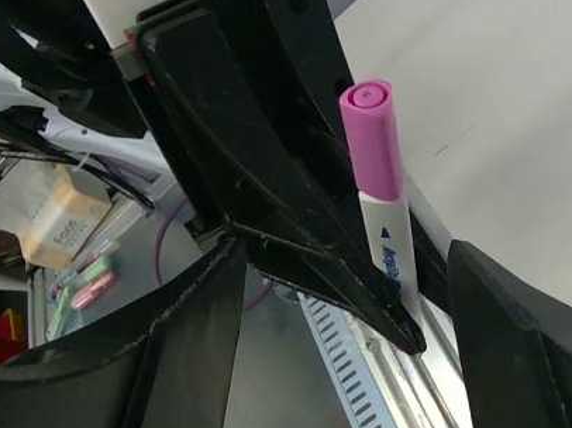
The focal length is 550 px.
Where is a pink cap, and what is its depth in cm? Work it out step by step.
Pixel: (367, 103)
Edge pixels: (349, 145), (396, 138)
Span in the image = √((396 − 349)² + (145 − 138)²) = 48 px
True span ≈ 1.1 cm
Depth = focal length × true span ÷ span in the image = 550 × 1.1 ÷ 48 = 12.6 cm
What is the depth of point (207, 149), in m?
0.181
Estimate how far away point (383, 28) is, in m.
0.678
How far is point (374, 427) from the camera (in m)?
0.481
